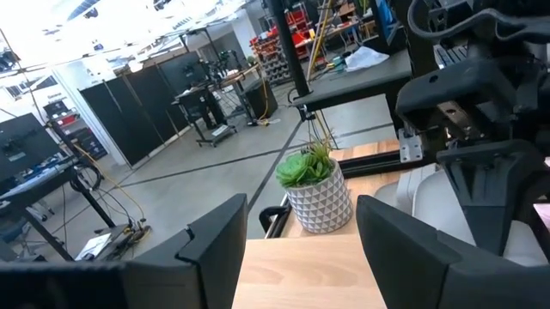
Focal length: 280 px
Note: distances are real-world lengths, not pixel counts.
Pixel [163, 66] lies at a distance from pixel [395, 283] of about 5.31 meters.
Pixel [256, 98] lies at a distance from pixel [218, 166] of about 1.46 meters.
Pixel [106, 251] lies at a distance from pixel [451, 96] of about 3.20 meters.
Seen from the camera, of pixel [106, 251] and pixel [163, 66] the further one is pixel [163, 66].
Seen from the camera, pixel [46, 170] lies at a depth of 2.60 meters.
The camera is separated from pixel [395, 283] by 0.08 meters.
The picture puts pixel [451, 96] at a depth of 0.17 meters.
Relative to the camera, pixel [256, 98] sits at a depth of 4.49 meters.
